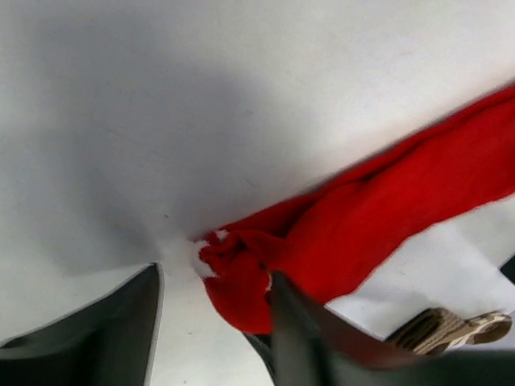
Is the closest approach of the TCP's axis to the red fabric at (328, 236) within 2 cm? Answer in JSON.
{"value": false}
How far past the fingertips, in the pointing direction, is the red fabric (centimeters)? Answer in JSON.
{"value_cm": 2.2}
